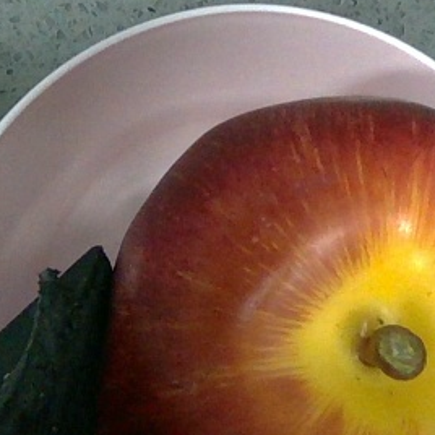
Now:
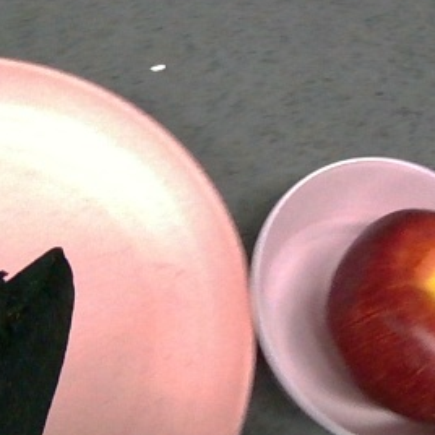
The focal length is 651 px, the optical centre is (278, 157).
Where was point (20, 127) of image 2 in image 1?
out of view
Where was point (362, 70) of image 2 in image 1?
out of view
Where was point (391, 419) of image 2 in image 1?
out of view
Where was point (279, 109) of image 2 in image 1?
out of view
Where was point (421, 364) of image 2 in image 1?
out of view
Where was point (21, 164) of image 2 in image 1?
out of view
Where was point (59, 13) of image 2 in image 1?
out of view
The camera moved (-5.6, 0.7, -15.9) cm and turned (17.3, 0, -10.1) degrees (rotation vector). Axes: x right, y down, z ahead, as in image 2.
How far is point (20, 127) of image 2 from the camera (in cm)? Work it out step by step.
Match in image 1: out of view, so can't triangulate
Depth ≈ 28.4 cm
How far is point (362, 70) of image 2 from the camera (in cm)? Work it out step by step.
Match in image 1: out of view, so can't triangulate
Depth ≈ 38.0 cm
